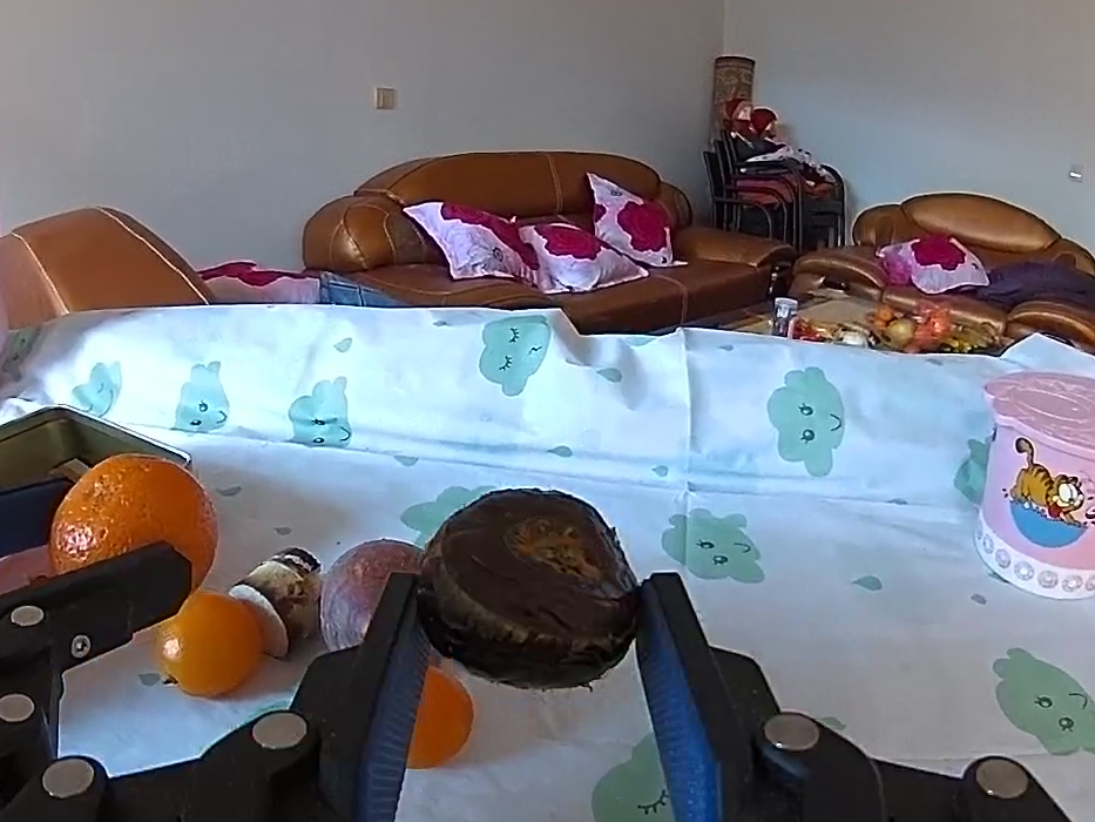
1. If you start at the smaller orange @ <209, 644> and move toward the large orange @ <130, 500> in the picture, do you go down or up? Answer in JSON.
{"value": "up"}
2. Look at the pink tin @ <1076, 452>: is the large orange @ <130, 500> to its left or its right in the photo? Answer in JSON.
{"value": "left"}
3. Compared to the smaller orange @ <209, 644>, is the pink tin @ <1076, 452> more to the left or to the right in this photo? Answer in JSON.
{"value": "right"}
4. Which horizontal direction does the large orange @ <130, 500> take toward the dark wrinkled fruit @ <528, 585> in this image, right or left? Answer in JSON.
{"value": "right"}
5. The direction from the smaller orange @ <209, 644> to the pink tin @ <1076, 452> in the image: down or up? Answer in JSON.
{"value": "up"}
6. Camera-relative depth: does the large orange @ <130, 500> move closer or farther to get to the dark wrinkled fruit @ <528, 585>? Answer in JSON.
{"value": "closer"}
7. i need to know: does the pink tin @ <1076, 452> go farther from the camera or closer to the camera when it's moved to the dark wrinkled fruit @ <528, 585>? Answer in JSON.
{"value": "closer"}
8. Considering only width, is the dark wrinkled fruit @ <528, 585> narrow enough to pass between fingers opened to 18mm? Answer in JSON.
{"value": false}
